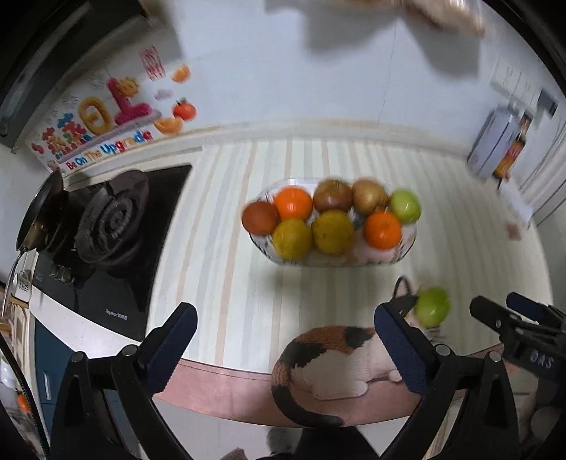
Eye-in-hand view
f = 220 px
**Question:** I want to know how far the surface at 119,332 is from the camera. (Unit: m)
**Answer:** Roughly 0.295 m.

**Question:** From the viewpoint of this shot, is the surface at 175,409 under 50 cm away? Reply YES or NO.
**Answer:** YES

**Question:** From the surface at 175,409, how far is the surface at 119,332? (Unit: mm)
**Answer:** Around 177 mm.

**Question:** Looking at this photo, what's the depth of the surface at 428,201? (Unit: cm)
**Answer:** I'd say 36.9 cm.

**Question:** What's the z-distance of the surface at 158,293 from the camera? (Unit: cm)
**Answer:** The surface at 158,293 sits about 33.0 cm away.

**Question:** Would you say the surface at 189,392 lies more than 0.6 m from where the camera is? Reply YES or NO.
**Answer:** NO

